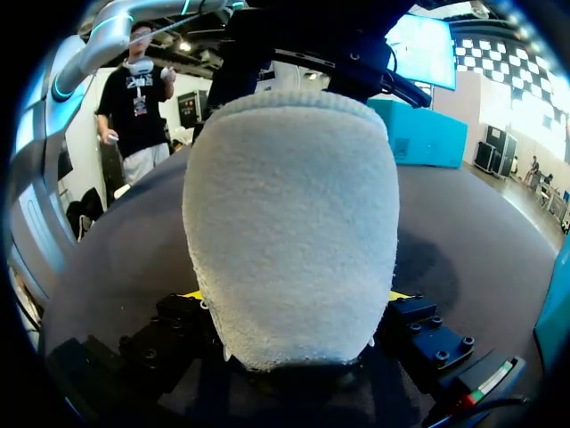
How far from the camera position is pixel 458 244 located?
155mm

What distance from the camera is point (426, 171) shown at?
33.7 cm

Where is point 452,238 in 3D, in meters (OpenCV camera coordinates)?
(0.183, 0.023, 0.165)

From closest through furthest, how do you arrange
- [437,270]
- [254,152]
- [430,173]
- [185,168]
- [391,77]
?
[254,152], [391,77], [437,270], [430,173], [185,168]

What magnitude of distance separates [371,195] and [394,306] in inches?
2.09

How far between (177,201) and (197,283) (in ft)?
0.596

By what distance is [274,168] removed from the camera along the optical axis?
4.3cm

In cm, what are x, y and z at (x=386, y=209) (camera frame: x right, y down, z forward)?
(2.6, -0.3, 5.0)

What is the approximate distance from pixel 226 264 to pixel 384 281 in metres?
0.050

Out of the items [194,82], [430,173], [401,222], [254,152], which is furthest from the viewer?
[194,82]

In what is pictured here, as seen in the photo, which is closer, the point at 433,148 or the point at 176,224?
the point at 176,224

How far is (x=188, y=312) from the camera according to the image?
6.0 centimetres

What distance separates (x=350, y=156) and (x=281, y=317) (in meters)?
0.048

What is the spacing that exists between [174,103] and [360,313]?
533.7 centimetres

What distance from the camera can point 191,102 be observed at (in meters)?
3.525

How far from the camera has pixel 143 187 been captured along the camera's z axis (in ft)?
1.096

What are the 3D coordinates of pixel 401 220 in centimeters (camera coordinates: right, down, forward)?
(12.3, 0.2, 19.8)

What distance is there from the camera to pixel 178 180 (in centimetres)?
33.7

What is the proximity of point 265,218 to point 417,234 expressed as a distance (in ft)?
0.627

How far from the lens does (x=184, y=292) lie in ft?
0.420

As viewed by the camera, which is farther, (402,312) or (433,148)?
(433,148)

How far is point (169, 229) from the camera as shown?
198mm

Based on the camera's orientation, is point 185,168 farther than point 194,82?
No
